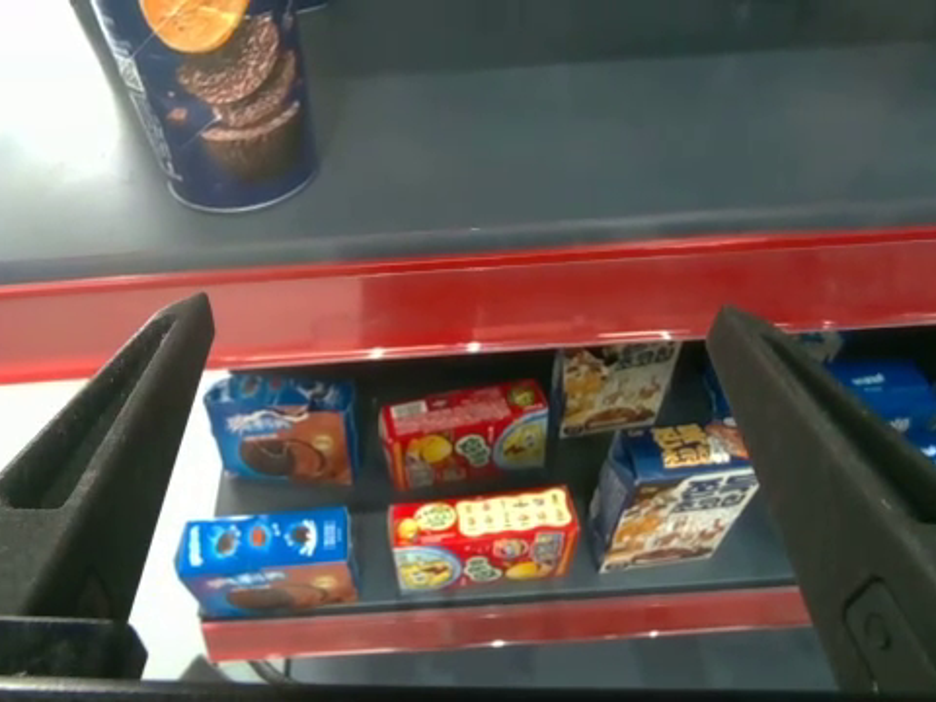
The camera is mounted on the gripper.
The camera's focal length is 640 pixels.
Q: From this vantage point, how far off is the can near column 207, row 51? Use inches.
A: 8.2
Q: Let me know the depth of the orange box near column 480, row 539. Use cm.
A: 49.5
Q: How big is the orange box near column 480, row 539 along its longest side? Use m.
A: 0.146
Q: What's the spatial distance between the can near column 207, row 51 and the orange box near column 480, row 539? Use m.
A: 0.395
